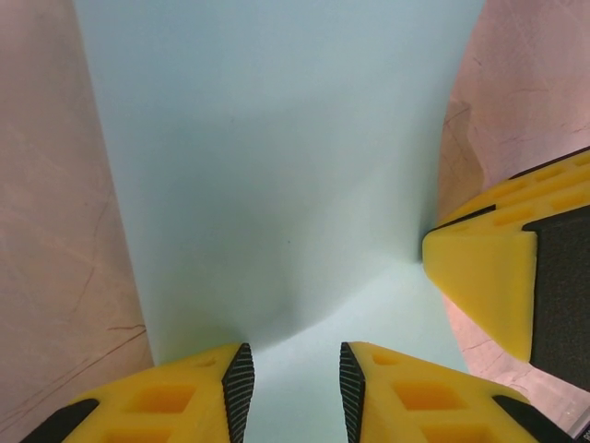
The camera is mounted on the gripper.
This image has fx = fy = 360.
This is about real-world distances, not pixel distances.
**Question:** Judging from the image, how far is the spot at column 29, row 233 from the spot at column 143, row 149?
**Answer:** 2.3 centimetres.

**Question:** Tell me the distance between the camera and the spot at column 422, row 354.
**Answer:** 14.0 centimetres.

**Question:** Report the depth value at the spot at column 29, row 233.
**Answer:** 6.1 centimetres.

**Question:** Compute the depth of the spot at column 171, row 87 in camera coordinates.
**Answer:** 6.6 centimetres.

**Question:** What's the additional depth of the spot at column 292, row 301 compared with the spot at column 143, row 149?
**Answer:** 3.0 centimetres.

